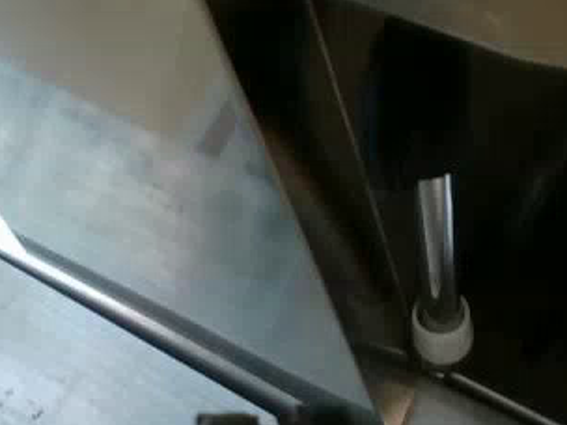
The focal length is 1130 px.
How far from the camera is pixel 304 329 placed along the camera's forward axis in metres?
0.228

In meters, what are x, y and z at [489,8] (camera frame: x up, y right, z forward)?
(0.020, 0.020, 0.111)

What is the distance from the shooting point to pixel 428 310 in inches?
9.02

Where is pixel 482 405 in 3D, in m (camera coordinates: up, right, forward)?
(-0.045, 0.046, 0.264)

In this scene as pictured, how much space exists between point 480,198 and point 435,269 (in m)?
0.048

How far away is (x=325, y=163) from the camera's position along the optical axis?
17.9 centimetres

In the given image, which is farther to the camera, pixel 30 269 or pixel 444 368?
pixel 30 269

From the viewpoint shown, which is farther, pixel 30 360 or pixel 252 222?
pixel 30 360

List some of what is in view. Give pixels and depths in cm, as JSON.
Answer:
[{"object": "espresso machine", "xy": [68, 51], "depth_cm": 18.1}]

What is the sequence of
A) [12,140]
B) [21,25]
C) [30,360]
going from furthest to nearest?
1. [30,360]
2. [12,140]
3. [21,25]

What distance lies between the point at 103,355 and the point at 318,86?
145mm

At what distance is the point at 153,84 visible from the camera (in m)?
0.173

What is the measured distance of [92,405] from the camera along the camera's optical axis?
281 mm

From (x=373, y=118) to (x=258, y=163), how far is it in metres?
0.028

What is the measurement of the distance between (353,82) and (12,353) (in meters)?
0.163

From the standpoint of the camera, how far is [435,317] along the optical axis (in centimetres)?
23.3

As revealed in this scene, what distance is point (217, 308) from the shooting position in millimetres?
252

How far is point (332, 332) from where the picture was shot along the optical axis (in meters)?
0.220
